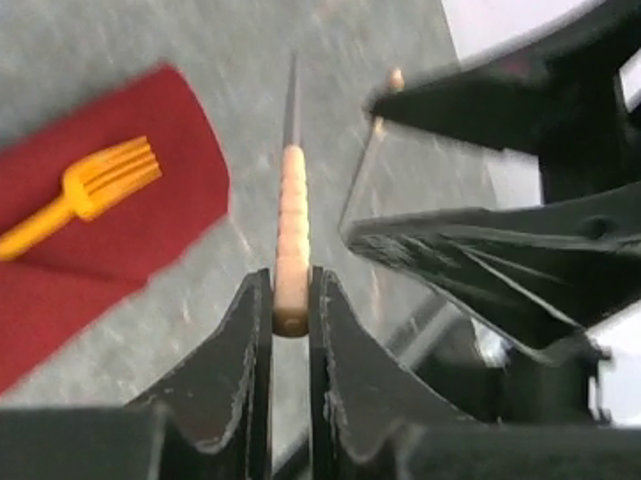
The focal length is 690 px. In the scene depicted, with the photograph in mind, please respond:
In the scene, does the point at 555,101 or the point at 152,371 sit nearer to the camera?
the point at 555,101

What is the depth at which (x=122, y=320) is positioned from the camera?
368 mm

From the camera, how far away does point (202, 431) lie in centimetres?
7.2

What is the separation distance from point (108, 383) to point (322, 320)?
0.271 metres

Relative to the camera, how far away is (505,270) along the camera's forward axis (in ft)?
0.750

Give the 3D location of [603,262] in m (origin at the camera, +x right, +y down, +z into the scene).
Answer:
(0.088, 0.007, 0.218)

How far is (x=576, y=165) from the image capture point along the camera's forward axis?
0.865 ft

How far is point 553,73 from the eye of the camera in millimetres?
250

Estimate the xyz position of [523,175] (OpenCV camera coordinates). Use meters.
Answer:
(0.232, -0.074, 0.796)

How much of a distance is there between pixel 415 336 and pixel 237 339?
0.520 meters

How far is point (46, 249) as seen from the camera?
305mm

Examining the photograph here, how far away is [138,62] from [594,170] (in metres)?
0.260

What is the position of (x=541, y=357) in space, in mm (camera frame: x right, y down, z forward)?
(79, 42, 252)

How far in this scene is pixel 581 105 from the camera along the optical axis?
0.261 meters

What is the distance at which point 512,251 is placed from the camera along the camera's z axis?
0.732 feet

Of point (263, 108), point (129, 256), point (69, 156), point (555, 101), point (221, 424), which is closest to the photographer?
point (221, 424)

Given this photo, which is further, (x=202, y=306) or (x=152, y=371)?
(x=202, y=306)

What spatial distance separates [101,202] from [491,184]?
545 mm

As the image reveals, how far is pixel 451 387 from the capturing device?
0.584m

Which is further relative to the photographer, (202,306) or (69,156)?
(202,306)

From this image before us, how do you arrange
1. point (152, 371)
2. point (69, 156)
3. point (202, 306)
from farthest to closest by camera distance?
point (202, 306) > point (152, 371) > point (69, 156)

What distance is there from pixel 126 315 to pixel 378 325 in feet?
0.821
